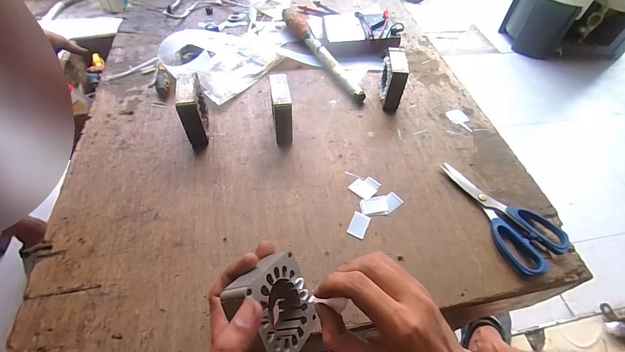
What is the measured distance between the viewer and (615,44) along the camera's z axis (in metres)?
1.795

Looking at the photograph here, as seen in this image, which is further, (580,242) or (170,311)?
(580,242)

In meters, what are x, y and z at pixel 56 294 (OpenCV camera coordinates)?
(-0.267, 0.124, 0.336)

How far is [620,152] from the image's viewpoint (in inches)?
55.42

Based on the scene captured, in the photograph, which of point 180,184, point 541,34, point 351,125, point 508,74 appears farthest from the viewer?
point 541,34

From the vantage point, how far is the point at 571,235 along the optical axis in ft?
3.952

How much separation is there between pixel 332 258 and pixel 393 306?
14.8cm

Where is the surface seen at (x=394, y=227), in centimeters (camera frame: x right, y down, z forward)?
(10.6, 6.7, 39.3)

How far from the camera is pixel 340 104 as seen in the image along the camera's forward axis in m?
0.530

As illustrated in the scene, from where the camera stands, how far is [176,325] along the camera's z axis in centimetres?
32.0

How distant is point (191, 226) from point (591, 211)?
1.532 m

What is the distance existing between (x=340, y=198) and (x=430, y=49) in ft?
1.447

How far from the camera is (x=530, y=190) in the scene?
0.431 meters

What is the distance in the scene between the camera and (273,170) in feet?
1.445

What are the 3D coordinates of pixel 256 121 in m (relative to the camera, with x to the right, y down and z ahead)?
(-0.087, -0.086, 0.497)

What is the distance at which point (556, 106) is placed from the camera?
157.6 centimetres

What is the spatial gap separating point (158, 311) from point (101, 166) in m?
0.227

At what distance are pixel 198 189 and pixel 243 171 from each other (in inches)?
2.47

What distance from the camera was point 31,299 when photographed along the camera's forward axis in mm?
331

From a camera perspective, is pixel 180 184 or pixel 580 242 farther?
pixel 580 242

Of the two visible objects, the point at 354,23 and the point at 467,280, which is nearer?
the point at 467,280

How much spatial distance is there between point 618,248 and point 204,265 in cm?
152.6

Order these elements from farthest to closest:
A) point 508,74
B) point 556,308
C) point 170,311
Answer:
point 508,74, point 556,308, point 170,311
